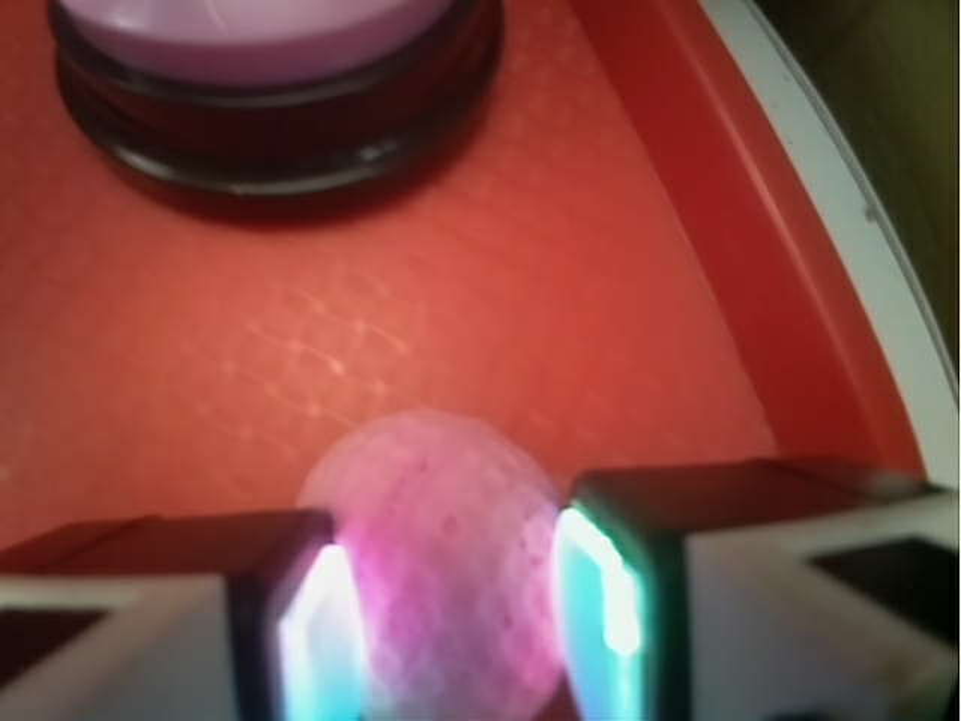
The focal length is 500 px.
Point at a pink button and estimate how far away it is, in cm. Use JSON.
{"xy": [242, 44], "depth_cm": 6.8}
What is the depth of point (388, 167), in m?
0.093
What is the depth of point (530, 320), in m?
0.099
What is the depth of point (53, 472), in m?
0.079
